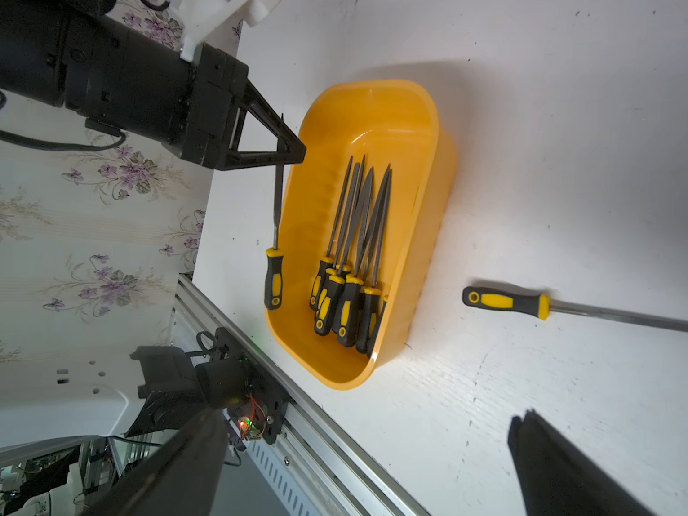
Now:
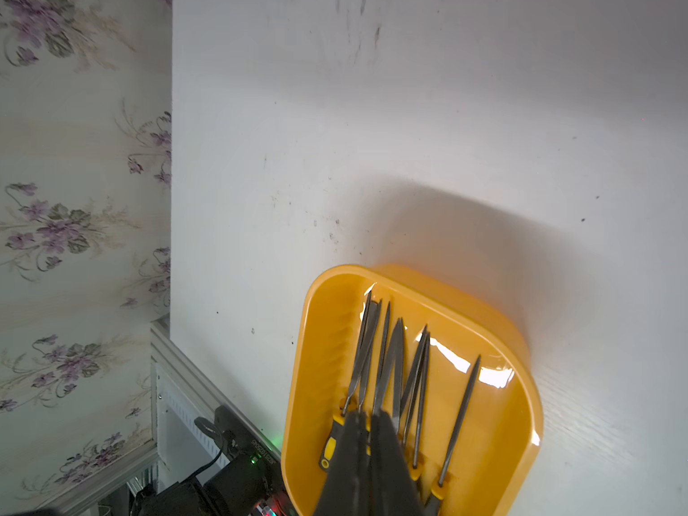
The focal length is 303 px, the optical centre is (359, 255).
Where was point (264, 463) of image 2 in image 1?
[248, 364]
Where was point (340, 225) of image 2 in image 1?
hidden
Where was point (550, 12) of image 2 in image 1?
out of view
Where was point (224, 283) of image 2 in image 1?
[242, 211]
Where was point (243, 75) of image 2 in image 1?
[276, 56]
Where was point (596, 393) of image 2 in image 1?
[490, 175]
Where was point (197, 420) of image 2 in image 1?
[200, 335]
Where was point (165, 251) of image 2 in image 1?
[203, 213]
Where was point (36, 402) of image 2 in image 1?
[77, 312]
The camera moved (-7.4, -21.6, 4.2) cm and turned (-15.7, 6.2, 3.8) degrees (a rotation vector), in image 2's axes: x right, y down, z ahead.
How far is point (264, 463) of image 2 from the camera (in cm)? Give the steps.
In image 1: (248, 364)
Lens distortion: small, but non-square pixels can throw off triangulation
Depth ≈ 39.7 cm
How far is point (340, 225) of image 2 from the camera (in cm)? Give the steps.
In image 1: hidden, so can't triangulate
Depth ≈ 28.0 cm
